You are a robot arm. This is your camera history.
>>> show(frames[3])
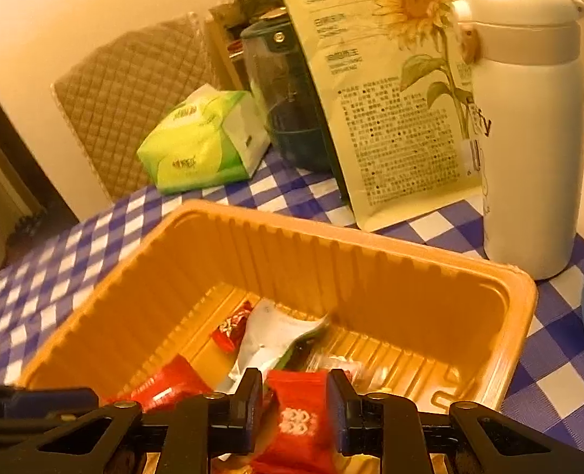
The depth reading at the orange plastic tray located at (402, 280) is 8.3 inches.
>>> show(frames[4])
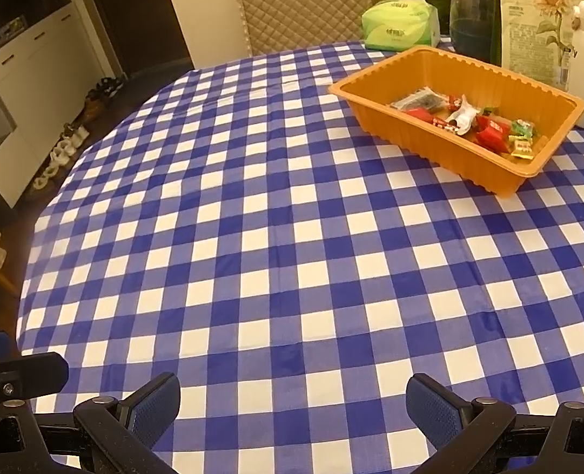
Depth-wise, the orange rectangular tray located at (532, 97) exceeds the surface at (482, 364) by 6.6 inches.
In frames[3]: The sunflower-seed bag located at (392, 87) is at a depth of 11.3 inches.
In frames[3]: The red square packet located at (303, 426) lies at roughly 7.4 inches from the camera.
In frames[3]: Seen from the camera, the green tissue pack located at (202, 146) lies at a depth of 17.1 inches.
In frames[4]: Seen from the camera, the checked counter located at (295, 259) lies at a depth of 15.3 inches.
